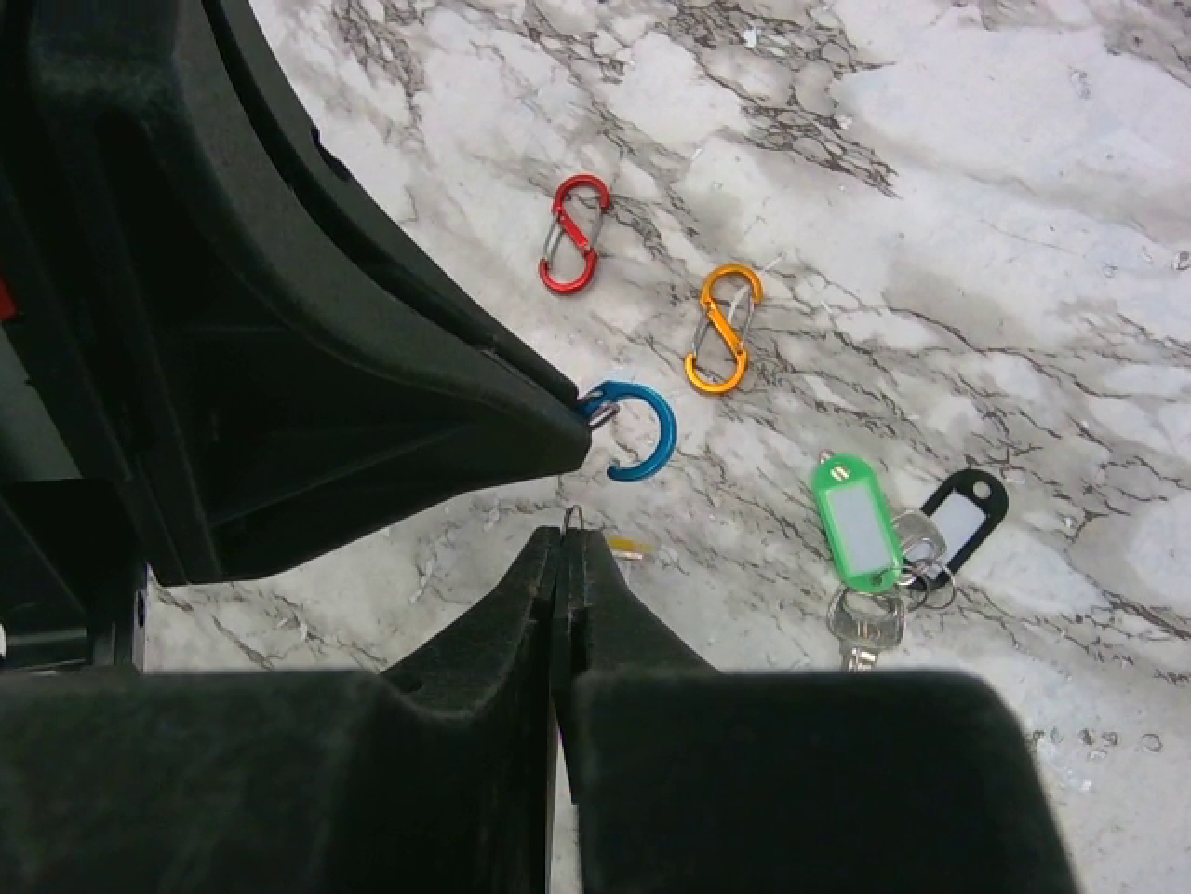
Project the centers of the green tag at <853, 511> and the red carabiner at <564, 224> onto the image's horizontal axis. Which end of the resulting interval, left or right, comes from the red carabiner at <564, 224>? Answer: left
Tap the red carabiner at <564, 224> on its side nearest the green tag at <853, 511>. Does it scoot left or right as the camera sees it? Answer: left
If you crop this photo a little at a time from the bottom edge, which of the green tag at <853, 511> or the orange carabiner at <734, 339> gets cut off first? Answer: the green tag
